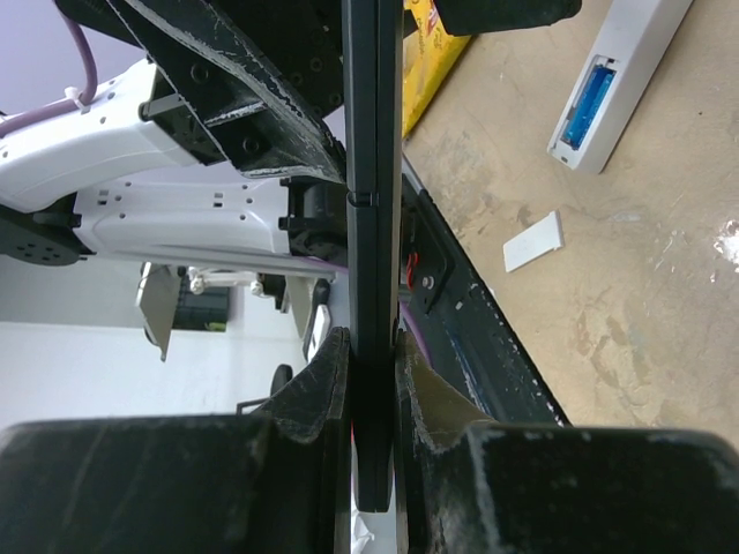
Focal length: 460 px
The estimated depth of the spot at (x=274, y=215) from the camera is 434 mm.
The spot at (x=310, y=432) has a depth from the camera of 71 mm.
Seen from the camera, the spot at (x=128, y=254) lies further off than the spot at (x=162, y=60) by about 293 mm.
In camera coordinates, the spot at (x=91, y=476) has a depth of 32 mm.
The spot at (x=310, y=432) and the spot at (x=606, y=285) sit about 244 mm from each other.
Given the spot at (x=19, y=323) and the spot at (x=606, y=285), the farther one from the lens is the spot at (x=19, y=323).
